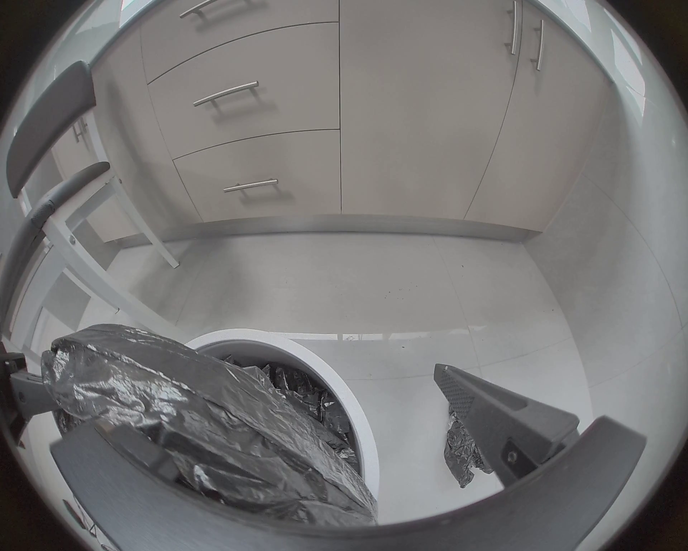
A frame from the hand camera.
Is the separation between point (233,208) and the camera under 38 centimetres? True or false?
False.
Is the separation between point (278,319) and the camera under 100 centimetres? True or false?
True.
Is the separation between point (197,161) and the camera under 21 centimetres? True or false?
False.
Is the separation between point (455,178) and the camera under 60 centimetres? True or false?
True.
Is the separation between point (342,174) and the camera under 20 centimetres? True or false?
False.
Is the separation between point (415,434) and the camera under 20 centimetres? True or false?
False.
